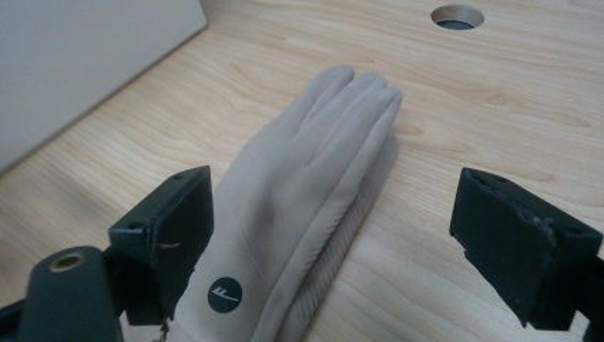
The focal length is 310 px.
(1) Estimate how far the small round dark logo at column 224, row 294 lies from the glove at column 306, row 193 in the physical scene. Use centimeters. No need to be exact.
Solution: 7 centimeters
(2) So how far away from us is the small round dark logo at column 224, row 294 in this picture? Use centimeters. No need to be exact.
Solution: 14 centimeters
